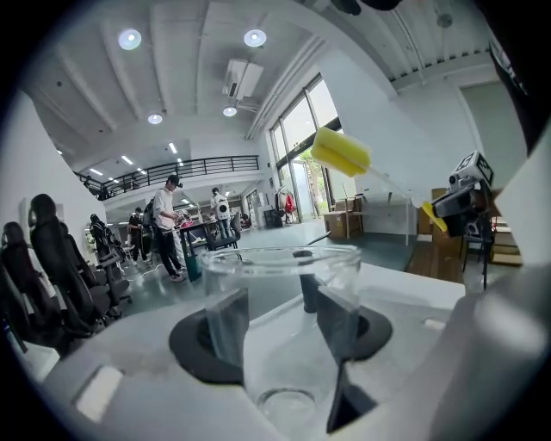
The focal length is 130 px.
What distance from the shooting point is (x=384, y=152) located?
1679mm

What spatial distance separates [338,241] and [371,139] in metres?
1.96

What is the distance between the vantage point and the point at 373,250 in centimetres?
155.6

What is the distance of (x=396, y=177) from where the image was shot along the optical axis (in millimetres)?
1627

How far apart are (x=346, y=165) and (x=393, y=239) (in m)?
2.34

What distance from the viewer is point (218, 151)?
5.03 metres

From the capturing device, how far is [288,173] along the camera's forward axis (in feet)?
15.31

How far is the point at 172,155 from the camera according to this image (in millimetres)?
4935

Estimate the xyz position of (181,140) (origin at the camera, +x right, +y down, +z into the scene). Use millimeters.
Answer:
(-4332, -3719, 4336)

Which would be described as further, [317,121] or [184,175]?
[184,175]

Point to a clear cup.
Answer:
[289, 284]

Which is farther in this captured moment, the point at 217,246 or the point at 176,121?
the point at 176,121

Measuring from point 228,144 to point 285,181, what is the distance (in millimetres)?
3252

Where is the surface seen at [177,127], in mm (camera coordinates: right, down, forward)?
(-4437, -4246, 4017)

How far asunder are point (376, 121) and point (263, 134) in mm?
4626

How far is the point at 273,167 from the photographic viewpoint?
5117 mm

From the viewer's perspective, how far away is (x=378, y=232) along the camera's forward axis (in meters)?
2.13

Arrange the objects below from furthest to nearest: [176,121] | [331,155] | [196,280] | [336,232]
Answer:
[176,121] → [336,232] → [196,280] → [331,155]
